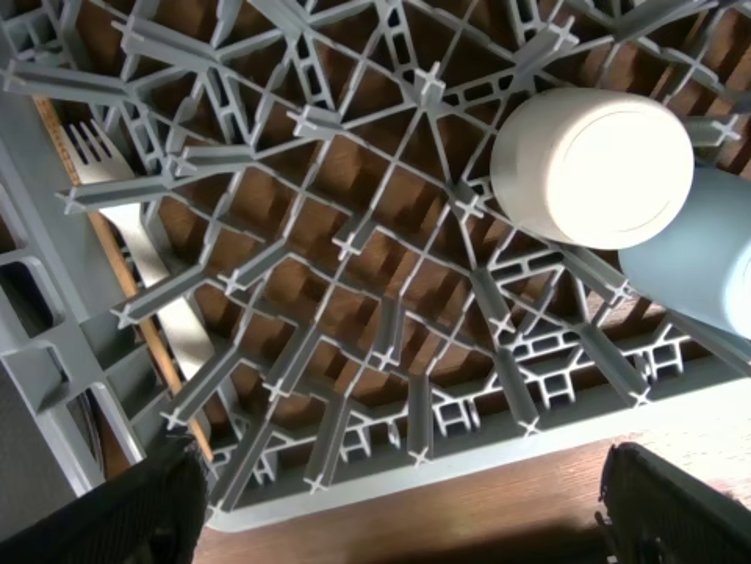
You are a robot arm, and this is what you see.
Q1. Which way is the fork from the fingertips, left or right, and how far? Tell me briefly.
A1. About 17.2 cm left, I think.

Q2. What's the distance from my viewpoint to the fork? Answer in a sentence.
A2. Its depth is about 28.1 cm.

